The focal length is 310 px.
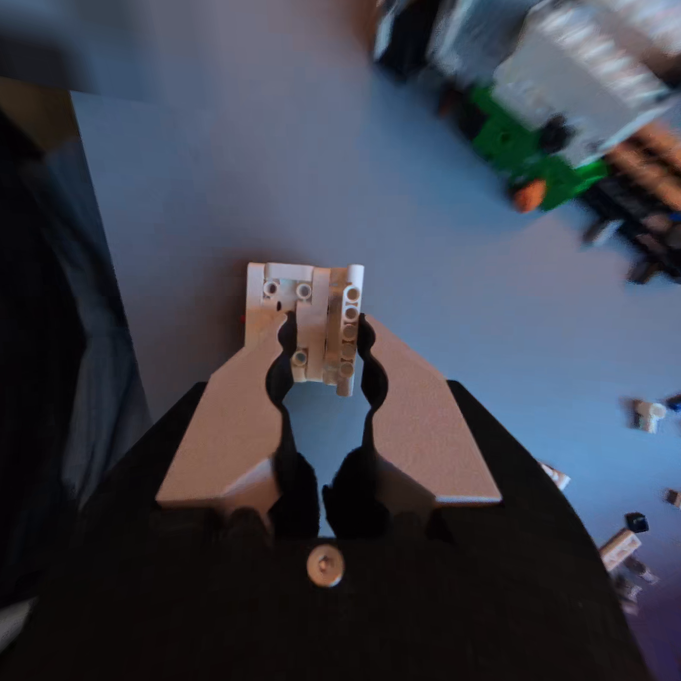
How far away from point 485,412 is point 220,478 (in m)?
0.068

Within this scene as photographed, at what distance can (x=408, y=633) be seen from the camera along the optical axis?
0.042 m

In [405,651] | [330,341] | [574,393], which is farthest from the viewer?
[574,393]

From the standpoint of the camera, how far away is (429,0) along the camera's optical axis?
14.0 centimetres

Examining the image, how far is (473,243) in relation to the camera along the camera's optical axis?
0.176 m

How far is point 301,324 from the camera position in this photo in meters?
0.148

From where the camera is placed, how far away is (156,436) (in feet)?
0.243

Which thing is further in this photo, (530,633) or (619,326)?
(619,326)

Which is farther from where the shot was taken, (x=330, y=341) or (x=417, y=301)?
(x=417, y=301)

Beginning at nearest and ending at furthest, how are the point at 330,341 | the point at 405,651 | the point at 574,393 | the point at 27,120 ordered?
the point at 405,651, the point at 330,341, the point at 574,393, the point at 27,120

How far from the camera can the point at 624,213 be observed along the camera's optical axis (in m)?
0.168

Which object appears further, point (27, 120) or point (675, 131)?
point (27, 120)

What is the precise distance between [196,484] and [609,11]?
0.202 m

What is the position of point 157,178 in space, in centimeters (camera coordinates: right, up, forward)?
(-10.1, 8.9, 17.2)

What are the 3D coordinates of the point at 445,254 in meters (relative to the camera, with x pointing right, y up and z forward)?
(0.057, 0.047, 0.175)

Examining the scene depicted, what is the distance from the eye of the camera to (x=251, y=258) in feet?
0.564

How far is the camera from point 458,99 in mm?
178

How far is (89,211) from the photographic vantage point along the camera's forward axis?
29.9 cm

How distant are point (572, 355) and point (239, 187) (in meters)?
0.204

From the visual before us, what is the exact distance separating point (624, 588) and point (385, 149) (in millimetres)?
265

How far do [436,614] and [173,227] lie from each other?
0.637 ft

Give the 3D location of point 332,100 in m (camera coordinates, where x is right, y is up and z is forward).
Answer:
(-0.005, 0.132, 0.176)
